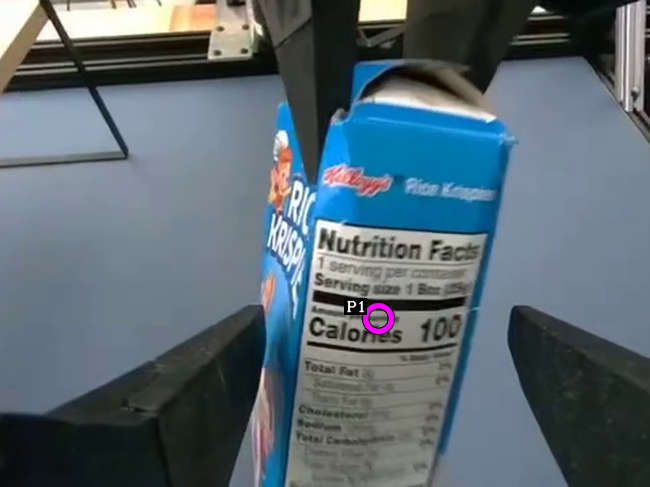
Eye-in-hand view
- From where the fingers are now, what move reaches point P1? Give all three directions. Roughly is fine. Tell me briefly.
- It needs 0 centimeters to the left, 1 centimeter up and 2 centimeters back.
